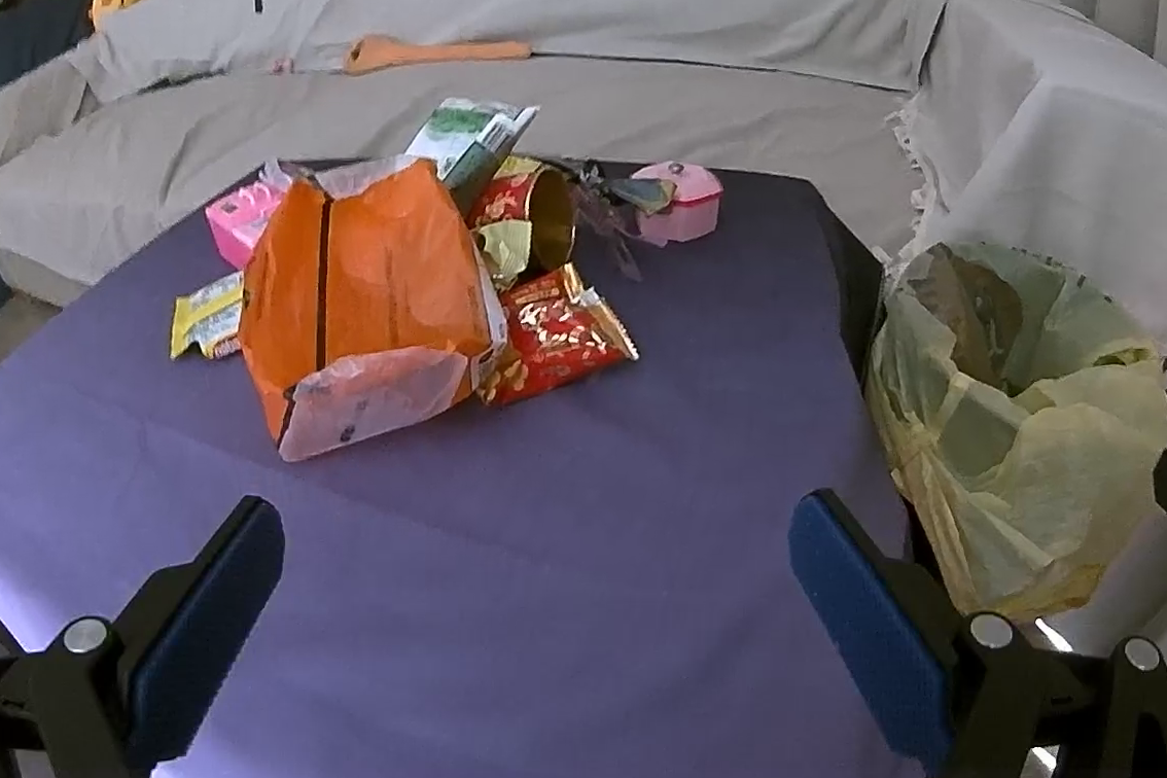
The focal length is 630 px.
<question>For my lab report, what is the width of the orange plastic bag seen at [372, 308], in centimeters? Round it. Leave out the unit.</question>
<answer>12</answer>
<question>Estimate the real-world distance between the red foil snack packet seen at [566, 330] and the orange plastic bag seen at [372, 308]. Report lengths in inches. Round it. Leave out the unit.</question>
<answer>4</answer>
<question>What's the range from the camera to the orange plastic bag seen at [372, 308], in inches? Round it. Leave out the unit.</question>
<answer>12</answer>
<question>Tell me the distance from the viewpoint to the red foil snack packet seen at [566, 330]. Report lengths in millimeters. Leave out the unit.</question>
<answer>324</answer>
